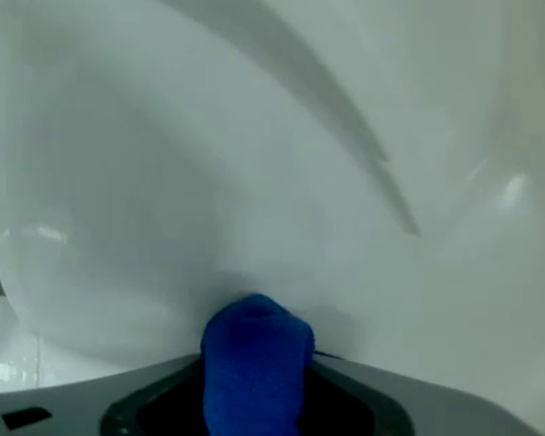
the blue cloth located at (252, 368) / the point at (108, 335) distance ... 6.2 cm.
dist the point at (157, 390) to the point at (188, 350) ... 2.7 cm.
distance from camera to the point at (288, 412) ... 6.0 cm.
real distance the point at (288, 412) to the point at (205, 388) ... 3.5 cm.
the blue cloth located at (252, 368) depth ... 6.5 cm.
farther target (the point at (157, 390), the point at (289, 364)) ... The point at (289, 364).
